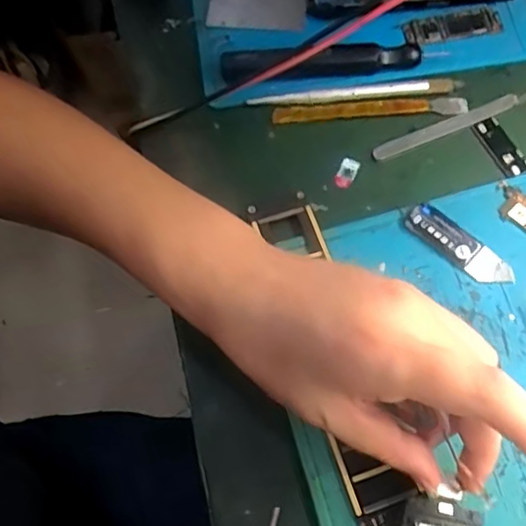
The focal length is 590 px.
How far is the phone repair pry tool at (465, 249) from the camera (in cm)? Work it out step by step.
Opposite edges: (410, 209), (507, 283)
Physical size across the line of sight ≈ 6.8 cm
Apparent size = √((507 − 410)² + (283 − 209)²) = 122 px
Depth = focal length × physical size ÷ apparent size = 590 × 6.8 ÷ 122 = 32.9 cm
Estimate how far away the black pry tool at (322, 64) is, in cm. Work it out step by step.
Opposite edges: (220, 69), (422, 55)
Physical size across the line of sight ≈ 12.5 cm
Apparent size = √((422 − 220)² + (69 − 55)²) = 202 px
Depth = focal length × physical size ÷ apparent size = 590 × 12.5 ÷ 202 = 36.5 cm
